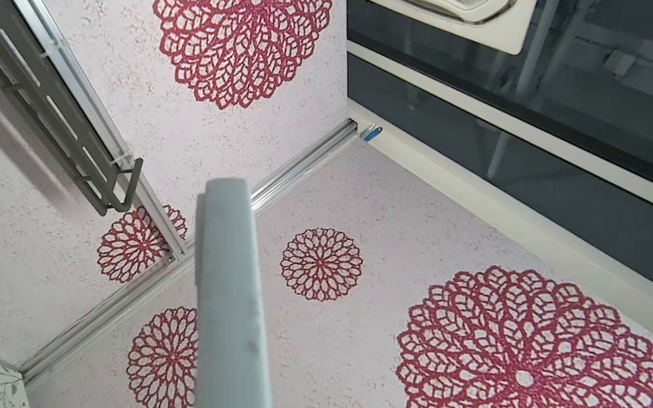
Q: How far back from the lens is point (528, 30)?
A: 78in
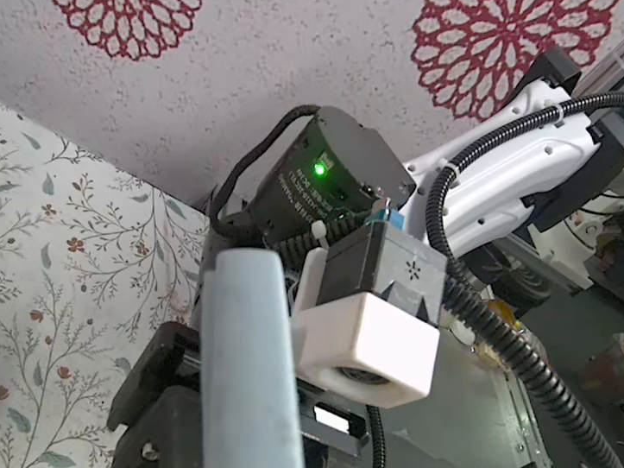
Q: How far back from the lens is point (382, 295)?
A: 8in
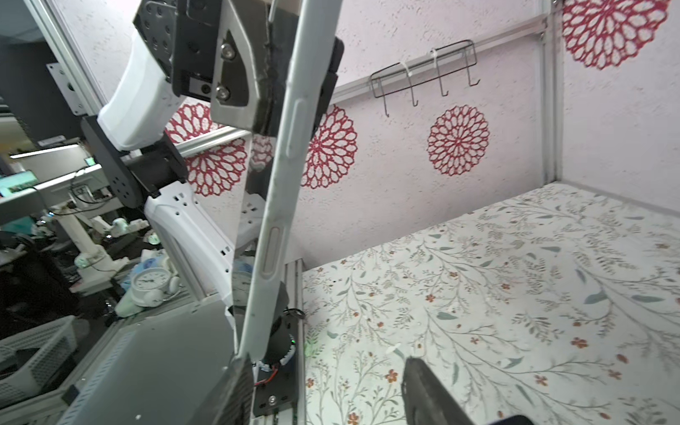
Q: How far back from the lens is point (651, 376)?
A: 13in
